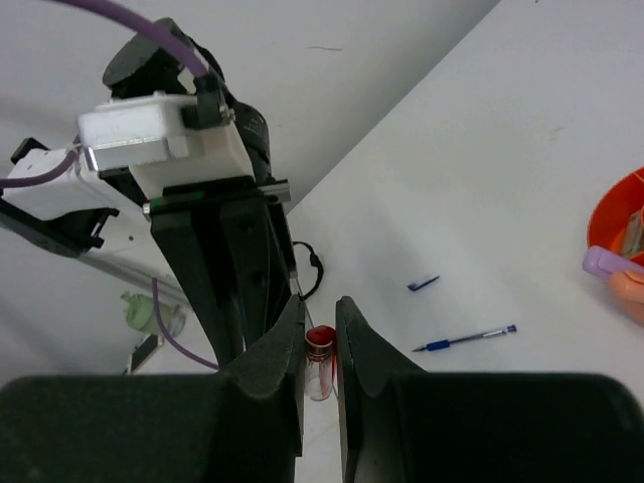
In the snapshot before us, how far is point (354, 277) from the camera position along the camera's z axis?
0.677 m

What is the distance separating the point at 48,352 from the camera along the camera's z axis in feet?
3.441

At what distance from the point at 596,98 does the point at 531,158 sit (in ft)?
0.363

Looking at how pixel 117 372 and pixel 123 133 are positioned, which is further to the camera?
pixel 117 372

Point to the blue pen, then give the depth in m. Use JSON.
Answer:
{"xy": [468, 339], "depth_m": 0.490}

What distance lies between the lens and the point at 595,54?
0.563 metres

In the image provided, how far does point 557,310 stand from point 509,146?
267 mm

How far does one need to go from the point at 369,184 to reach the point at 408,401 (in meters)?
0.746

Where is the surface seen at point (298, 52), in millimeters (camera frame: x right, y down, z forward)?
(-64, -397, 808)

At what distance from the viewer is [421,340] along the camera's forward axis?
535mm

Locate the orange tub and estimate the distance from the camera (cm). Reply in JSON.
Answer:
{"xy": [616, 226], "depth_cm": 38.7}

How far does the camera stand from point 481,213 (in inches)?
22.26

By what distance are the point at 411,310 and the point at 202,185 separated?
0.423 meters

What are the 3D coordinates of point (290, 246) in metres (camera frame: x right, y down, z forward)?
(-0.026, 0.000, 0.266)

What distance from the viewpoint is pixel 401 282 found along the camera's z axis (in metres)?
0.604

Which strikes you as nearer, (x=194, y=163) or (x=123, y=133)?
(x=123, y=133)

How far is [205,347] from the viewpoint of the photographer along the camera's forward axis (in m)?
0.885

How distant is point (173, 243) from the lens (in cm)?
20.4

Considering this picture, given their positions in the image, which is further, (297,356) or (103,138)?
(103,138)
